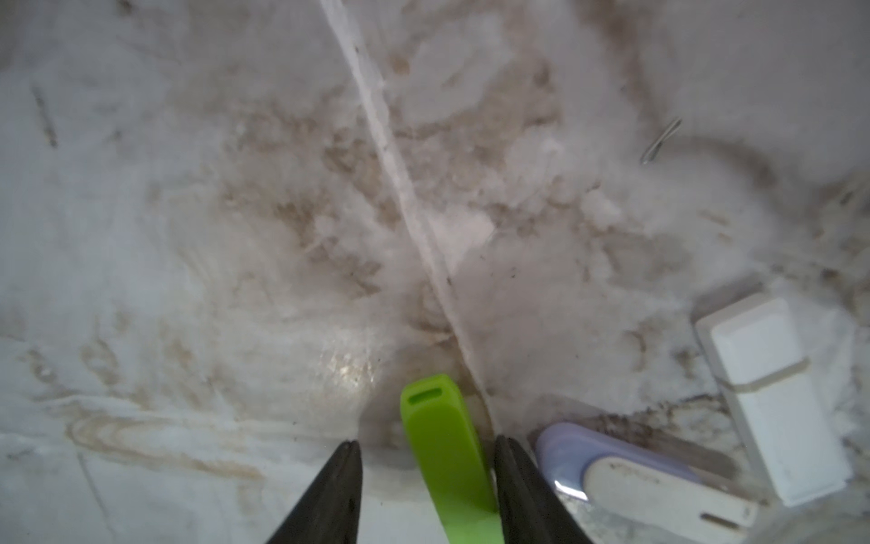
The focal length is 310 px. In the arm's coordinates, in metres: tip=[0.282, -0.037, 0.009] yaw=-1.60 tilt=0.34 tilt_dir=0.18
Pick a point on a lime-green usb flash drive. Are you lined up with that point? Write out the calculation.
Lime-green usb flash drive: at (440, 438)
Where the gripper would land: (430, 455)
Error right in the picture ~ 0.004 m
Error up in the picture ~ 0.011 m
Picture right, in the arm's axes = (cos(yaw), sin(yaw)) = (cos(-1.60), sin(-1.60)) = (-0.029, -1.000)
Picture up, in the arm's axes = (-sin(yaw), cos(yaw)) = (1.000, -0.029)
Move = error right * picture right + error up * picture up = 0.004 * (-0.029, -1.000) + 0.011 * (1.000, -0.029) = (0.011, -0.004) m
Goal = tip + move = (0.282, -0.037) + (0.011, -0.004) = (0.293, -0.041) m
Length of the move = sqrt(0.011**2 + (-0.004)**2) = 0.012 m
Lined up (within 0.02 m)? 0.012 < 0.02, so yes
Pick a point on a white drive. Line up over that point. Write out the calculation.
White drive: at (771, 391)
Where the gripper would land: (430, 455)
Error right in the picture ~ 0.086 m
Error up in the picture ~ 0.027 m
Picture right, in the arm's axes = (cos(yaw), sin(yaw)) = (cos(-1.60), sin(-1.60)) = (-0.029, -1.000)
Picture up, in the arm's axes = (-sin(yaw), cos(yaw)) = (1.000, -0.029)
Move = error right * picture right + error up * picture up = 0.086 * (-0.029, -1.000) + 0.027 * (1.000, -0.029) = (0.025, -0.087) m
Goal = tip + move = (0.282, -0.037) + (0.025, -0.087) = (0.307, -0.124) m
Length of the move = sqrt(0.025**2 + (-0.087)**2) = 0.091 m
Lined up already (within 0.02 m)? 0.091 >= 0.02, so no
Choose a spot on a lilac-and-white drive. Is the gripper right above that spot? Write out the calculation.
Lilac-and-white drive: at (635, 474)
Where the gripper would land: (430, 455)
Error right in the picture ~ 0.055 m
Error up in the picture ~ 0.004 m
Picture right, in the arm's axes = (cos(yaw), sin(yaw)) = (cos(-1.60), sin(-1.60)) = (-0.029, -1.000)
Picture up, in the arm's axes = (-sin(yaw), cos(yaw)) = (1.000, -0.029)
Move = error right * picture right + error up * picture up = 0.055 * (-0.029, -1.000) + 0.004 * (1.000, -0.029) = (0.002, -0.055) m
Goal = tip + move = (0.282, -0.037) + (0.002, -0.055) = (0.284, -0.092) m
Length of the move = sqrt(0.002**2 + (-0.055)**2) = 0.055 m
Lined up (within 0.02 m)? 0.055 >= 0.02, so no
